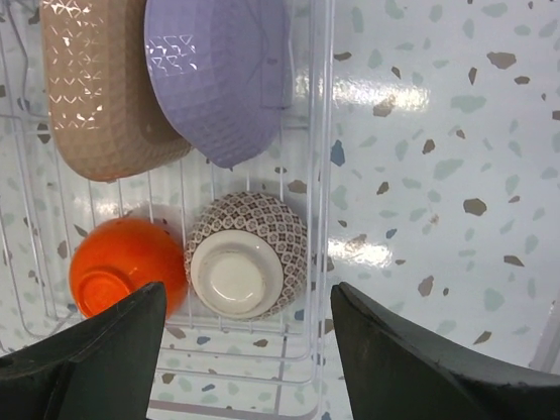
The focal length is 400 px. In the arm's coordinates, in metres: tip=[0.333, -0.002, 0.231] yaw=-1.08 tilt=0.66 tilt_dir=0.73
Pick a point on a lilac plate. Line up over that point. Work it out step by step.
Lilac plate: at (216, 44)
Where the gripper would land: (291, 208)
Offset right in the image ≈ -0.028 m
Offset up in the image ≈ 0.100 m
Image right, in the arm's axes = (cos(yaw), sin(yaw)) = (cos(-1.08), sin(-1.08)) = (0.471, -0.882)
Image up, in the arm's axes = (-sin(yaw), cos(yaw)) = (0.882, 0.471)
Move = offset right × image right + offset up × image up = -0.028 × (0.471, -0.882) + 0.100 × (0.882, 0.471) = (0.075, 0.072) m
Goal = tip + move = (0.333, -0.002) + (0.075, 0.072) = (0.408, 0.070) m
Distance to move = √(0.075² + 0.072²) = 0.104 m
Already lined up (within 0.02 m)? 0.104 ≥ 0.02, so no
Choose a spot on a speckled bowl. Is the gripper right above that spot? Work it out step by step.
Speckled bowl: at (247, 229)
Where the gripper would land: (291, 208)
Offset right in the image ≈ -0.030 m
Offset up in the image ≈ -0.011 m
Image right, in the arm's axes = (cos(yaw), sin(yaw)) = (cos(-1.08), sin(-1.08)) = (0.471, -0.882)
Image up, in the arm's axes = (-sin(yaw), cos(yaw)) = (0.882, 0.471)
Move = offset right × image right + offset up × image up = -0.030 × (0.471, -0.882) + (-0.011) × (0.882, 0.471) = (-0.024, 0.021) m
Goal = tip + move = (0.333, -0.002) + (-0.024, 0.021) = (0.309, 0.019) m
Distance to move = √((-0.024)² + 0.021²) = 0.032 m
Lined up (within 0.02 m)? 0.032 ≥ 0.02, so no
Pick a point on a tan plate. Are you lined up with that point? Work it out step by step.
Tan plate: at (113, 132)
Where the gripper would land: (291, 208)
Offset right in the image ≈ -0.085 m
Offset up in the image ≈ 0.059 m
Image right, in the arm's axes = (cos(yaw), sin(yaw)) = (cos(-1.08), sin(-1.08)) = (0.471, -0.882)
Image up, in the arm's axes = (-sin(yaw), cos(yaw)) = (0.882, 0.471)
Move = offset right × image right + offset up × image up = -0.085 × (0.471, -0.882) + 0.059 × (0.882, 0.471) = (0.012, 0.103) m
Goal = tip + move = (0.333, -0.002) + (0.012, 0.103) = (0.345, 0.101) m
Distance to move = √(0.012² + 0.103²) = 0.104 m
Lined up (within 0.02 m)? 0.104 ≥ 0.02, so no
